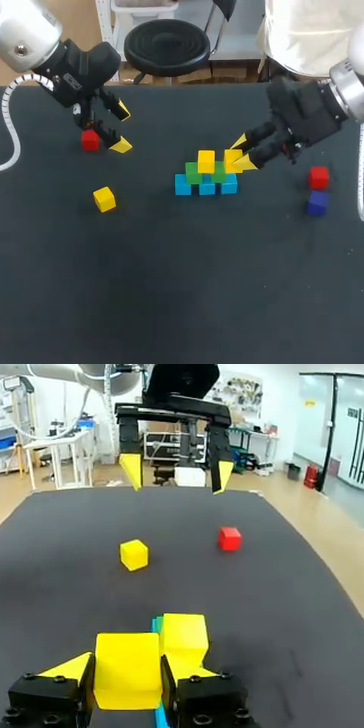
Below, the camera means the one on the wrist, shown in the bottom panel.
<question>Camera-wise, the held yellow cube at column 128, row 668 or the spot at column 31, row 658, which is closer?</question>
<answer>held yellow cube at column 128, row 668</answer>
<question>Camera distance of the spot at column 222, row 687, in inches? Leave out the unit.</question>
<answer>2.8</answer>
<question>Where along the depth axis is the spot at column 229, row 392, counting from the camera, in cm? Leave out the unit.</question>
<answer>372.0</answer>
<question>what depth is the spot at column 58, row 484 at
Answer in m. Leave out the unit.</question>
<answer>2.607</answer>
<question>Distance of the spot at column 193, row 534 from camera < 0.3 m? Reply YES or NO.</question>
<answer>NO.</answer>
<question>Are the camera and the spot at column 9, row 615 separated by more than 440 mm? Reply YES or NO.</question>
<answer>NO.</answer>
